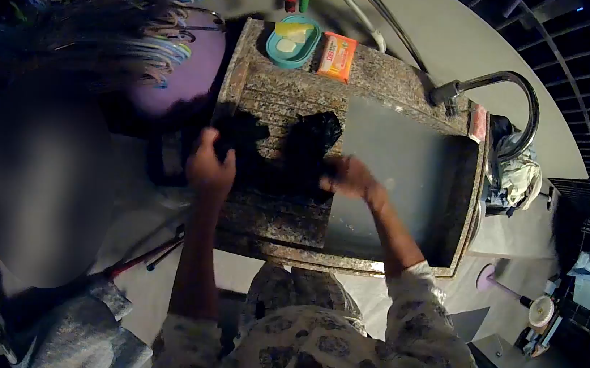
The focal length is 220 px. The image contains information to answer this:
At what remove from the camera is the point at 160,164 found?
573 millimetres

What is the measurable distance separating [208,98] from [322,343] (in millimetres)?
597

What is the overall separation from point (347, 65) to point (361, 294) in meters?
1.59

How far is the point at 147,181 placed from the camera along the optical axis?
56.6 centimetres

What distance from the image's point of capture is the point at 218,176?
347 mm

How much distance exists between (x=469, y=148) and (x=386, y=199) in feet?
1.85

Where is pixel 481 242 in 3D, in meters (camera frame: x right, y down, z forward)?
(1.200, 0.369, 1.019)

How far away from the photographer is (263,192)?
0.55 meters

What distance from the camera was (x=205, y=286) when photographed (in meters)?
0.32

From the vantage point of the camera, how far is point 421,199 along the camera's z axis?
2.257 feet

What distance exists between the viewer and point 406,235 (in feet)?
1.19

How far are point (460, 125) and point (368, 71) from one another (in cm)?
33.7

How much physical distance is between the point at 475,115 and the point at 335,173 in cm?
53.5

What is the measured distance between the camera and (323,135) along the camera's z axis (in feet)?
1.92

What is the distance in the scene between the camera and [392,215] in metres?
0.37

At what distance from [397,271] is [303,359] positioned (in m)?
0.23

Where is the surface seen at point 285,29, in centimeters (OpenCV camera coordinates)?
(-2.4, -39.1, 46.2)

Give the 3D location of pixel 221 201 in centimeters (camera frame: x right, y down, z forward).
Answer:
(-12.1, 2.8, 35.2)
